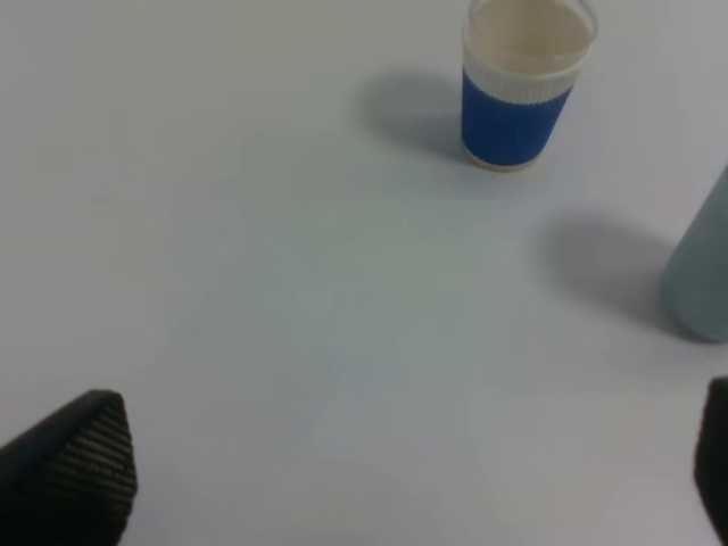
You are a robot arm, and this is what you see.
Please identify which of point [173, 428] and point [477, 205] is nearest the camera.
Point [173, 428].
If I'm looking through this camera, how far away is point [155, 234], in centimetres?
About 40.4 cm.
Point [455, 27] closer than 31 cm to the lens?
No.
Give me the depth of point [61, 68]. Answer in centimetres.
About 48.9 cm.
